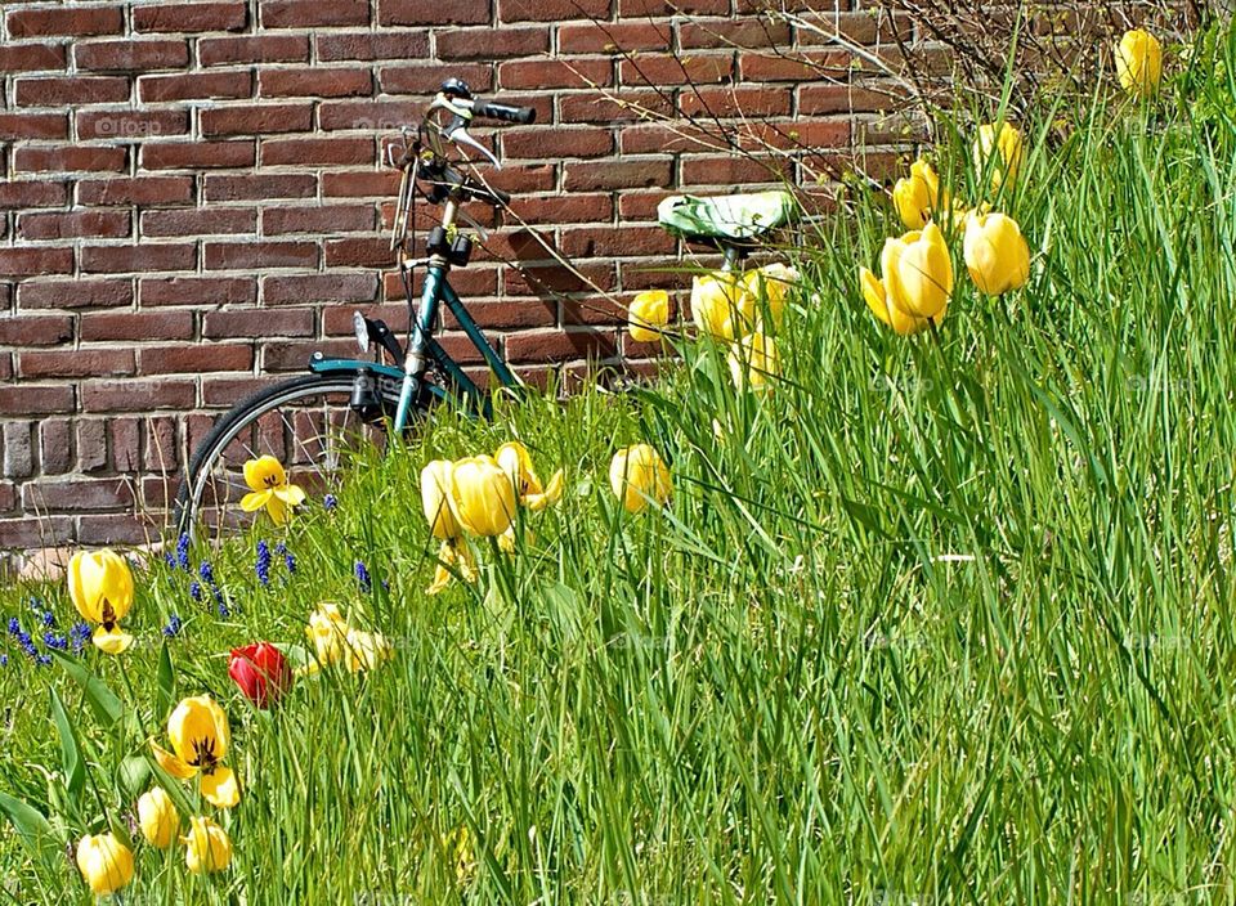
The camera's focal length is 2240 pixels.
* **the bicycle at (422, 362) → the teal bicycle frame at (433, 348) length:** 0.03 m
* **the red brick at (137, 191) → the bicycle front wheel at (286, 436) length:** 0.54 m
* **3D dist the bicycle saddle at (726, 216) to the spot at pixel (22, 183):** 1.38 m
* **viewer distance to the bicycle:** 3.86 m
